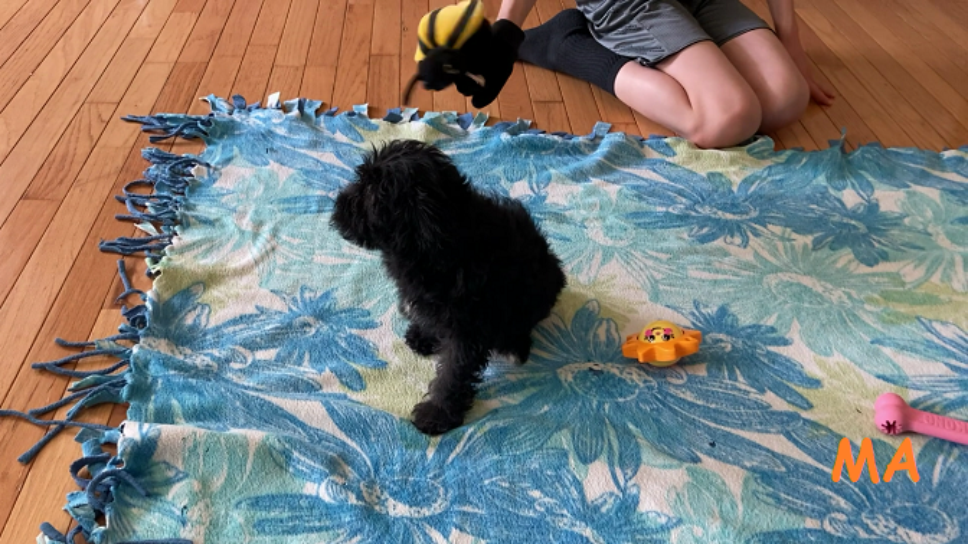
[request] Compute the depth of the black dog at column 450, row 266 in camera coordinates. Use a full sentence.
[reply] From the lens, the black dog at column 450, row 266 is about 38.6 inches away.
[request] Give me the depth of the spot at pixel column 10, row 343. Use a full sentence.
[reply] The spot at pixel column 10, row 343 appears at a camera distance of 44.6 inches.
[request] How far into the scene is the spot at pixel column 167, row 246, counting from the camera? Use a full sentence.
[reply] The spot at pixel column 167, row 246 sits 49.5 inches from the camera.
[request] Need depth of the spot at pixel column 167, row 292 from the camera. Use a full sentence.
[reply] The spot at pixel column 167, row 292 has a depth from the camera of 46.9 inches.
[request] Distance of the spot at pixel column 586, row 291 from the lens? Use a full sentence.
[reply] The distance between the camera and the spot at pixel column 586, row 291 comes out to 49.1 inches.
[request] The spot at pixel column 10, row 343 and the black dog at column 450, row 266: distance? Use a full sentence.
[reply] The actual distance between the spot at pixel column 10, row 343 and the black dog at column 450, row 266 is close to 21.6 inches.
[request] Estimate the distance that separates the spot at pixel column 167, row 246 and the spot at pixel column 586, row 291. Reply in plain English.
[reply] Straight-line distance, the spot at pixel column 167, row 246 to the spot at pixel column 586, row 291: 21.5 inches.
